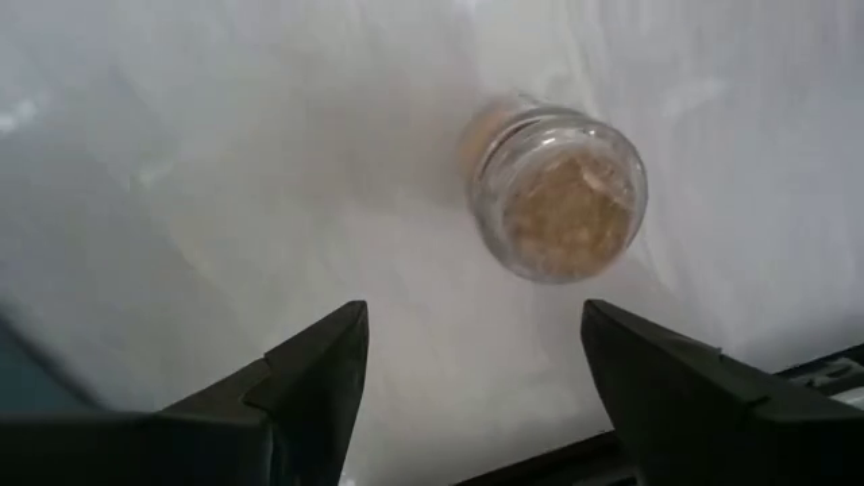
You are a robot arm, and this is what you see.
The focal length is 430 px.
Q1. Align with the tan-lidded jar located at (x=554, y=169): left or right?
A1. right

